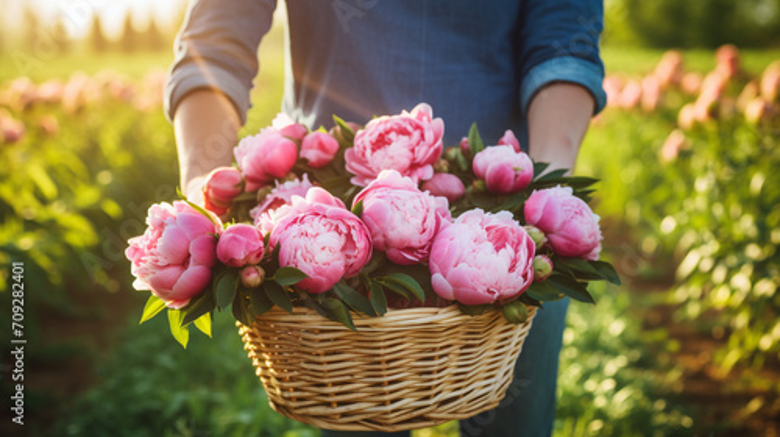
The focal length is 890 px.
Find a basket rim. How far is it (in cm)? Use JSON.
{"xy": [381, 320], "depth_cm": 90.3}
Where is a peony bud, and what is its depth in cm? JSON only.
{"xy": [241, 245], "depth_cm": 87.9}
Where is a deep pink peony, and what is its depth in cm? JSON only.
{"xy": [175, 253], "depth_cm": 89.0}
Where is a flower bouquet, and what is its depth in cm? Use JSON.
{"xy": [375, 267], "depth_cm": 96.5}
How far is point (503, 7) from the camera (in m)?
1.268
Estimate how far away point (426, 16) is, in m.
1.263
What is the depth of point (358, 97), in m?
1.291
